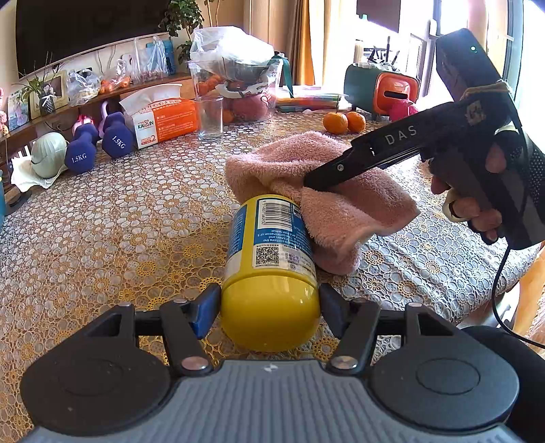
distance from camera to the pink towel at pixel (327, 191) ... 7.4 inches.
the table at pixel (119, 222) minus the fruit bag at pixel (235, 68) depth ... -6.6 inches.
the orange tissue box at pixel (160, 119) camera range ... 16.1 inches.
